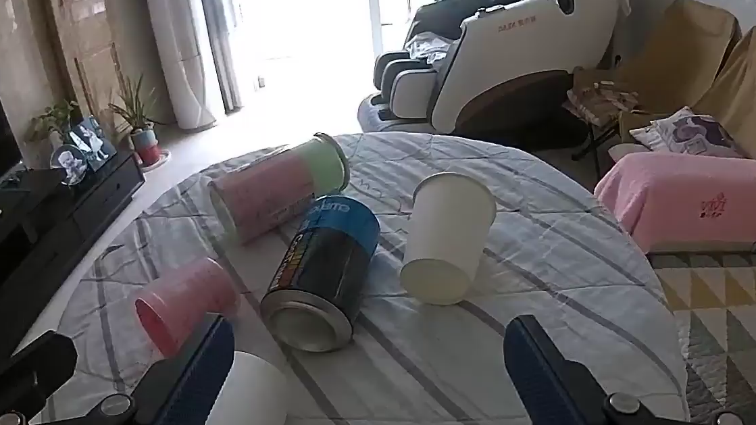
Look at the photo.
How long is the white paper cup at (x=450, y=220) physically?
10.5 cm

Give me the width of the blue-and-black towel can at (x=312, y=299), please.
5.7 cm

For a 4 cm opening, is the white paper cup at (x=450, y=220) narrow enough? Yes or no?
no

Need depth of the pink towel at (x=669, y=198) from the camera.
68.4 cm

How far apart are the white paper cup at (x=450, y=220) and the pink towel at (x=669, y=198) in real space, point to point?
66.9 cm

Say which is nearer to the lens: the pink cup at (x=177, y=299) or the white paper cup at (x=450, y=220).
the pink cup

